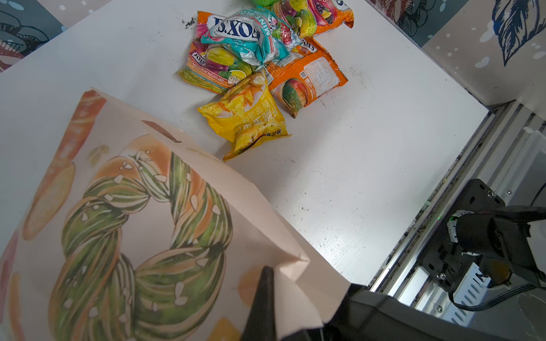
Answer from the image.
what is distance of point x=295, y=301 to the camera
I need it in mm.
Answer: Approx. 71mm.
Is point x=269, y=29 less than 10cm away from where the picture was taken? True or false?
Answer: False.
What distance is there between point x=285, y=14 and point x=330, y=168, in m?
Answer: Approx. 0.286m.
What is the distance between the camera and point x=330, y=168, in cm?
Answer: Approx. 35.9cm.
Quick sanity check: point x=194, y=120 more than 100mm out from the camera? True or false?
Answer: True.
